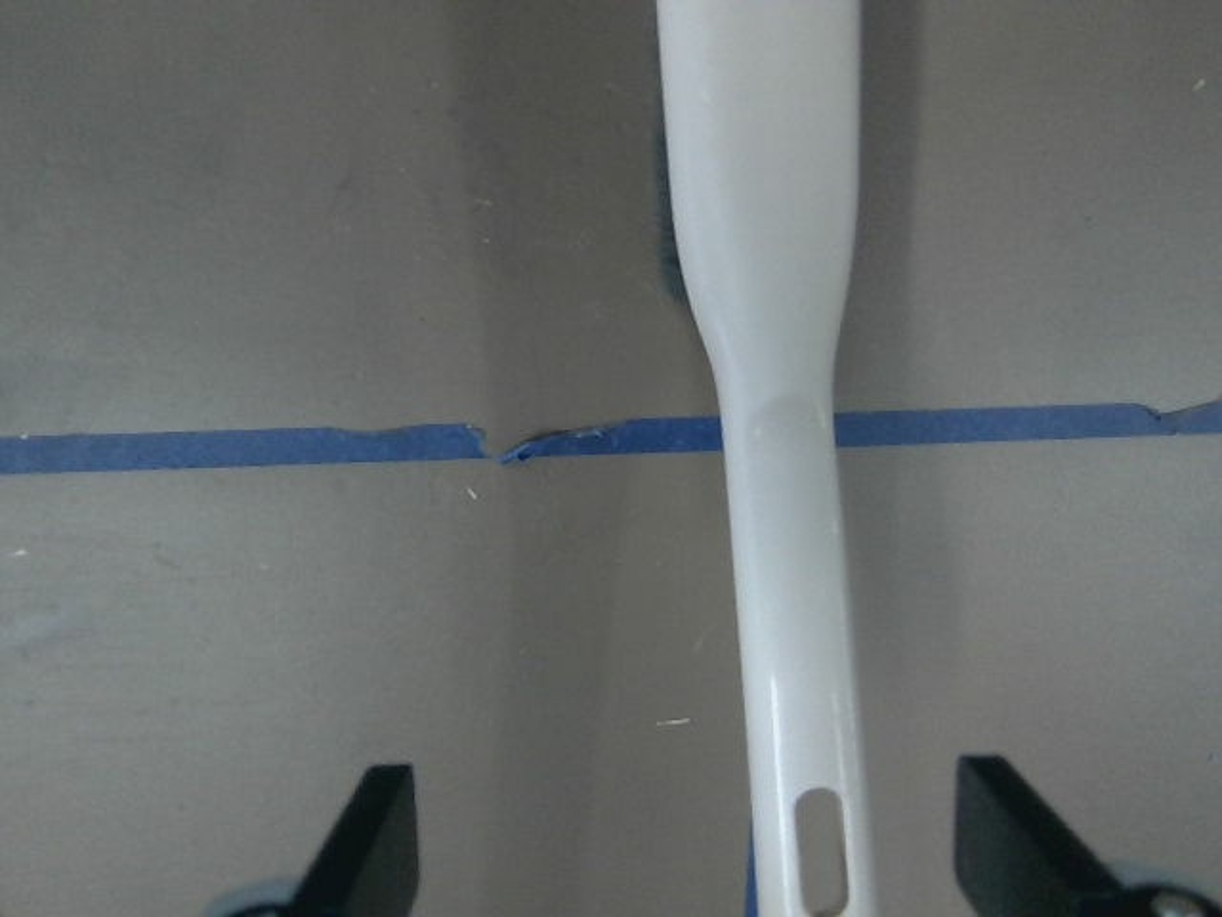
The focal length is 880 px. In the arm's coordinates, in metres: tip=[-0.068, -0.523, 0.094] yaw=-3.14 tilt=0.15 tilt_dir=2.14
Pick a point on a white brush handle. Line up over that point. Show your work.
White brush handle: pixel (757, 75)
Going straight down, the gripper lands at: (629, 588)
Gap right in the image ~ 0.019 m
Gap up in the image ~ 0.127 m
Image right, in the arm's axes = (cos(yaw), sin(yaw)) = (cos(-3.14), sin(-3.14)) = (-1.000, -0.002)
Image up, in the arm's axes = (-sin(yaw), cos(yaw)) = (0.002, -1.000)
Move = gap right * image right + gap up * image up = 0.019 * (-1.000, -0.002) + 0.127 * (0.002, -1.000) = (-0.019, -0.127) m
Goal = tip + move = (-0.068, -0.523) + (-0.019, -0.127) = (-0.087, -0.650) m
Distance to move = sqrt((-0.019)**2 + (-0.127)**2) = 0.128 m
Lined up before the move (within 0.02 m)? 0.128 >= 0.02, so no
